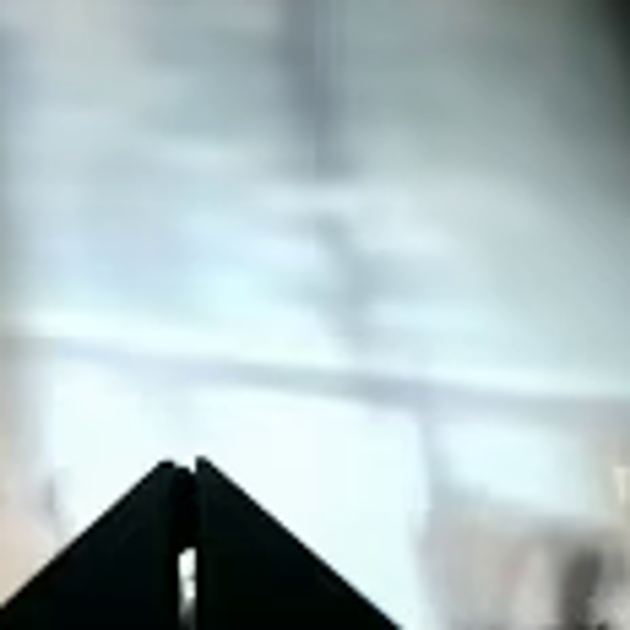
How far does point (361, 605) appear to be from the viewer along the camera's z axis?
0.12 m

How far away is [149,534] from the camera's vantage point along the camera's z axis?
0.445ft

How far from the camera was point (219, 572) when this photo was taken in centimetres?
12.8

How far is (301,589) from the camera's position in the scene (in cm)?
12.4

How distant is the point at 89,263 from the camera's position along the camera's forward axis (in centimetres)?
61.5

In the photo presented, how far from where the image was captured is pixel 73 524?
553 millimetres

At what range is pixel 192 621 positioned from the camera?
0.14 metres

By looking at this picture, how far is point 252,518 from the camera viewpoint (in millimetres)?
143

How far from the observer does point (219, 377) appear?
0.61 metres
